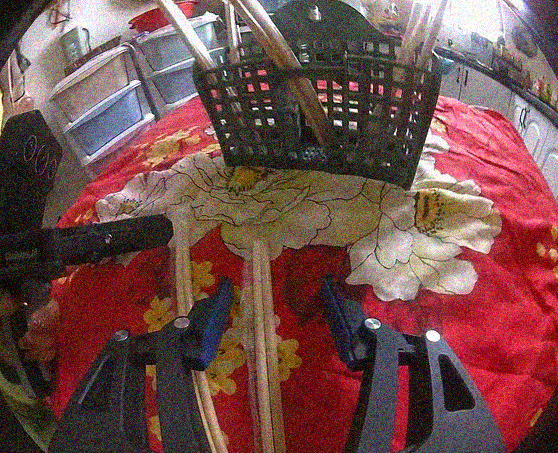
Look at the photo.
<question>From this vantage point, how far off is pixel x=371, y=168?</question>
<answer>15.5 cm from the camera.</answer>
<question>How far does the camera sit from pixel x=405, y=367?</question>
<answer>Roughly 8.1 cm from the viewpoint.</answer>
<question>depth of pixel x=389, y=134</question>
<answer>Depth: 12.8 cm.</answer>
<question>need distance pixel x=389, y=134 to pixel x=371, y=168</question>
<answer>Around 3.3 cm, point to point.</answer>
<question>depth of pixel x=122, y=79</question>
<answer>The depth is 48.3 cm.</answer>
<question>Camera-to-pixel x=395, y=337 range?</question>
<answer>Pixel x=395, y=337 sits about 6.5 cm away.</answer>
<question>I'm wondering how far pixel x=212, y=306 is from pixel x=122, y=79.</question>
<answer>Straight line: 89.7 cm.</answer>
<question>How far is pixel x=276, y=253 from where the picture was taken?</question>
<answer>The camera is 13.7 cm from pixel x=276, y=253.</answer>
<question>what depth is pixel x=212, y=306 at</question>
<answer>Somewhere near 8.9 cm.</answer>
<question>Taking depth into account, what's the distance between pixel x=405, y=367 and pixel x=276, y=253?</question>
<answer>About 10.6 cm apart.</answer>
